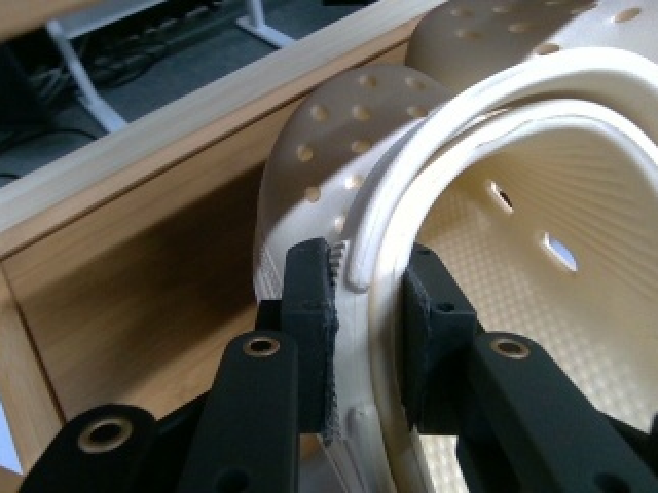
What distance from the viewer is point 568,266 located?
0.563ft

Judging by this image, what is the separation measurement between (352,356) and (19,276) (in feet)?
0.83

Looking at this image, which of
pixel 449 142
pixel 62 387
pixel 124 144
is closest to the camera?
pixel 449 142

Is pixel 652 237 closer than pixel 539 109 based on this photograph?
No

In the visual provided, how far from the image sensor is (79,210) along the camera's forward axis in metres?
0.28

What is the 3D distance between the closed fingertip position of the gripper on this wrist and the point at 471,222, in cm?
10.1

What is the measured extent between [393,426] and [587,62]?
83 millimetres

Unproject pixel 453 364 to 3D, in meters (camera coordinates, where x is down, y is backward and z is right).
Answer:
(0.020, -0.076, 0.021)

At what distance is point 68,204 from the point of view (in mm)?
290

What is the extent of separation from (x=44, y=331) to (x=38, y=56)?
191.4cm

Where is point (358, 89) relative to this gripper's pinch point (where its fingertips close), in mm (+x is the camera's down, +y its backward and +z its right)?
(-69, -61, 5)

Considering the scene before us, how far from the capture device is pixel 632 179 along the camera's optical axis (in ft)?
0.39

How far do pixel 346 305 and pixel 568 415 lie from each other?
4.2 centimetres

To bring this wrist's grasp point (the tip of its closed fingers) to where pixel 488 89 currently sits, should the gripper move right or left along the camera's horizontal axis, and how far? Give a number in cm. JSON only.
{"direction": "right", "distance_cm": 2.7}

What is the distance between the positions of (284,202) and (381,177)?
2.71 inches

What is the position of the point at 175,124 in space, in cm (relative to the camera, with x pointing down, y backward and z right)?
(-10.2, -37.0, -12.8)

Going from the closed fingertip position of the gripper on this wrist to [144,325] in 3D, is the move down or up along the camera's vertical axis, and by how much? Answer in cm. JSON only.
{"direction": "down", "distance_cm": 3.4}

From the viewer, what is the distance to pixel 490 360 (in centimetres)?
6.7

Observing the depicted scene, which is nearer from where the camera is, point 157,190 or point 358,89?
point 358,89

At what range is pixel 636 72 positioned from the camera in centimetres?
9.7

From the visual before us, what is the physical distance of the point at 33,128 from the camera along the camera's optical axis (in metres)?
1.51

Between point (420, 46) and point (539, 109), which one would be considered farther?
point (420, 46)

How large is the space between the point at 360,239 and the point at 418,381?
2.9 centimetres

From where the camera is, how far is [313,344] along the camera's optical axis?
0.252 feet

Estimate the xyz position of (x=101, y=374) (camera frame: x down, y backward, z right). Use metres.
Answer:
(0.063, -0.214, -0.111)

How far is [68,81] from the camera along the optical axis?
1.78 meters

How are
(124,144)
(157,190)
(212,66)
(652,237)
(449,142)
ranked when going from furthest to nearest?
(212,66)
(124,144)
(157,190)
(652,237)
(449,142)
